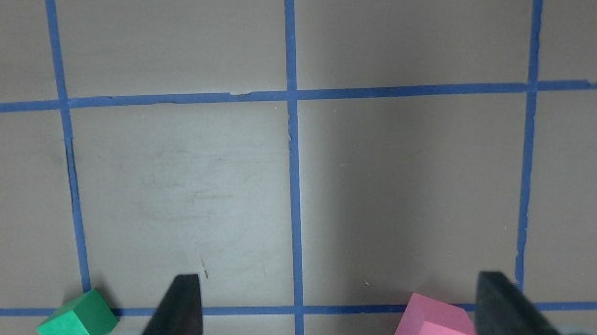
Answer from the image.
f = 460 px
(1) Please estimate how far the green cube lies ahead of the gripper tips along its pointing axis. [centimetres] A rough figure will do. Format: JSON
Solution: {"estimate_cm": 28}
(2) For alignment with the green cube, how much vertical motion in the tool frame does the gripper need, in centimetres? A rough figure will do. Format: JSON Count down as positive.
Solution: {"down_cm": 18}
(3) Which way, and how far, should the hand shift sideways to be centered on the green cube, in centimetres? A rough figure will do. Format: JSON Count left as positive.
Solution: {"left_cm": 25}
